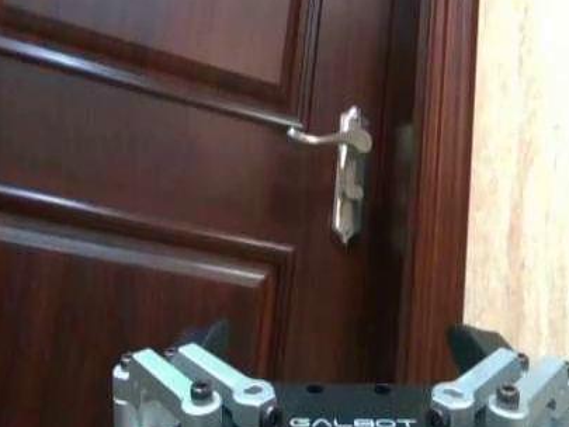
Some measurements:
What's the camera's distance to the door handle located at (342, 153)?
629 mm
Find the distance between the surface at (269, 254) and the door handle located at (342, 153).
145 mm
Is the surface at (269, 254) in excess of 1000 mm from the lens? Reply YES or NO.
NO
